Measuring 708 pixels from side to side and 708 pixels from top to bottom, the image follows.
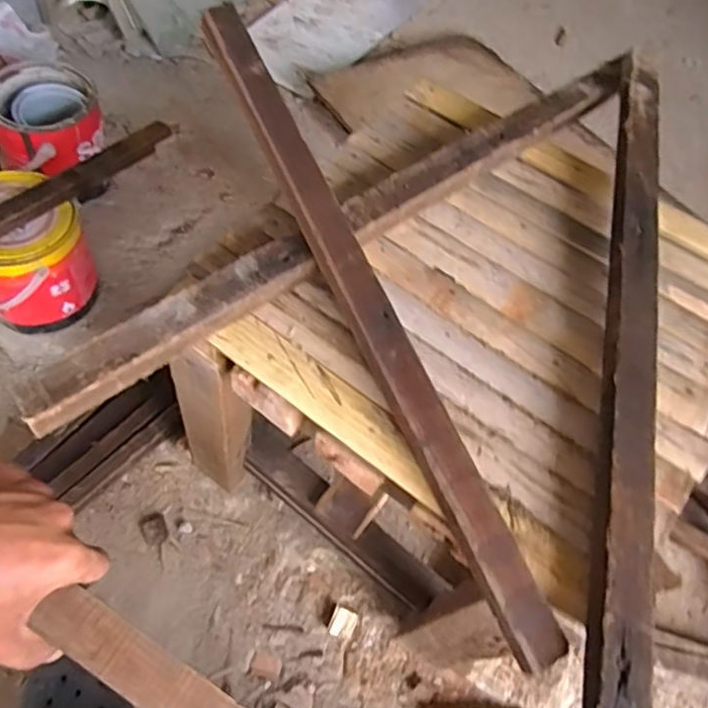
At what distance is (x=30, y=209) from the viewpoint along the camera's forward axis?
2.408ft

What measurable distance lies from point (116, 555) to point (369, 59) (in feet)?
3.372

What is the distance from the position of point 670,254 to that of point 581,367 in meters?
0.160

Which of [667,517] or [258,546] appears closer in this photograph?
[667,517]

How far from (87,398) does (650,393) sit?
37.4 centimetres

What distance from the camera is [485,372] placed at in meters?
0.461

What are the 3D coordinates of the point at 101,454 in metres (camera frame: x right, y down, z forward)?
(-0.311, 0.123, 0.757)

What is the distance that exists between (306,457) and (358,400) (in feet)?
1.342

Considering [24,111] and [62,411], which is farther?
[24,111]

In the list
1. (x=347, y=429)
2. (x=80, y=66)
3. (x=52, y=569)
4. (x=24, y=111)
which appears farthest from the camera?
(x=80, y=66)

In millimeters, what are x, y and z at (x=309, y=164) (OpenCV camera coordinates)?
(-34, -145, 471)

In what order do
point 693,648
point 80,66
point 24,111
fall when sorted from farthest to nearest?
1. point 80,66
2. point 24,111
3. point 693,648

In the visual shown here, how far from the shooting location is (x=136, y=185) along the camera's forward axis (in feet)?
3.305

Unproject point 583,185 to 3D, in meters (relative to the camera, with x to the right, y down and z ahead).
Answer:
(0.212, -0.156, 0.576)

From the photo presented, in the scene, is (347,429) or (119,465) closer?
(347,429)

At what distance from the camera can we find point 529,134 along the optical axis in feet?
1.830

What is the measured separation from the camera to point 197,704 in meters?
0.360

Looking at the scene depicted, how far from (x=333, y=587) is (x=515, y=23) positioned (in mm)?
1281

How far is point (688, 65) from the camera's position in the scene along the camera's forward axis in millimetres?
1433

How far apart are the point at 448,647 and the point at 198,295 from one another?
413 mm

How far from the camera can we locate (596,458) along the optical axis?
43.3 centimetres

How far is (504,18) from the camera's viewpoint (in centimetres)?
141.2

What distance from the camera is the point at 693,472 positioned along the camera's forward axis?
44.1 cm
